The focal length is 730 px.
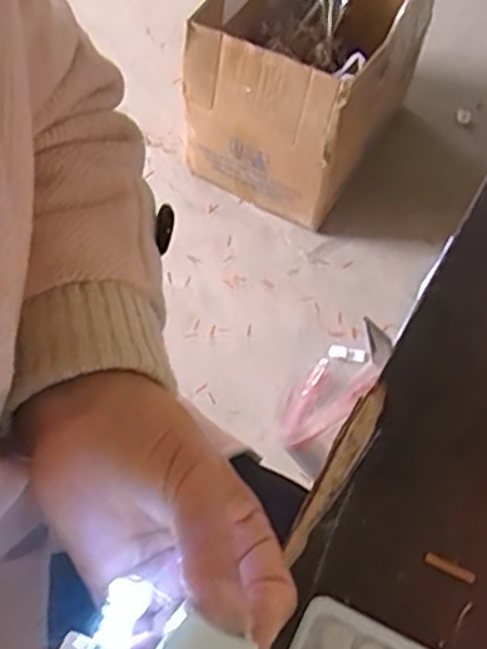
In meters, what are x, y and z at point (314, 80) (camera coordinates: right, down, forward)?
(0.100, -0.344, 1.059)

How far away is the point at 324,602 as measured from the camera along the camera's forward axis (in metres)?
0.301

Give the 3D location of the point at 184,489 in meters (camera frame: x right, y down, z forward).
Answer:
(-0.021, 0.057, 0.252)

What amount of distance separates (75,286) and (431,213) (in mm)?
1275

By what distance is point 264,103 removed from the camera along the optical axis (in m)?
1.134

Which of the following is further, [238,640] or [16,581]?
[16,581]

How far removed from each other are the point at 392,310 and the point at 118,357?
3.240 feet

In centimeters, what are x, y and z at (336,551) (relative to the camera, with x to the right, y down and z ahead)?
(4.1, 10.1, 32.4)

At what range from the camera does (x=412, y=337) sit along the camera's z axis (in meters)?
0.394

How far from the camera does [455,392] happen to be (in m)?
0.372

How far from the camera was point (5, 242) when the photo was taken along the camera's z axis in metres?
0.260

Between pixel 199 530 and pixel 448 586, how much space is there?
139mm

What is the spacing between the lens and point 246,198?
1.294 meters

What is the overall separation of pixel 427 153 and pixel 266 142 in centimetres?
47.1

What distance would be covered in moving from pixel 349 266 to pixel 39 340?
1006mm

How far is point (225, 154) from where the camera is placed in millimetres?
1239

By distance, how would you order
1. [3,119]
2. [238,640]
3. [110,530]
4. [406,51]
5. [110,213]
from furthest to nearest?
[406,51] > [110,213] > [110,530] > [3,119] > [238,640]

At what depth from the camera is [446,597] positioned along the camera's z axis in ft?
1.049

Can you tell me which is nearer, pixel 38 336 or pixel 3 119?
pixel 3 119

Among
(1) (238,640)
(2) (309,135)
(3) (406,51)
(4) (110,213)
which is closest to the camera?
(1) (238,640)

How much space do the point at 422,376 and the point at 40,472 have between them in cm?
20.0

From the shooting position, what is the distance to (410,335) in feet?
1.297

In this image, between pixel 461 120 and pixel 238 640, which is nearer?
pixel 238 640
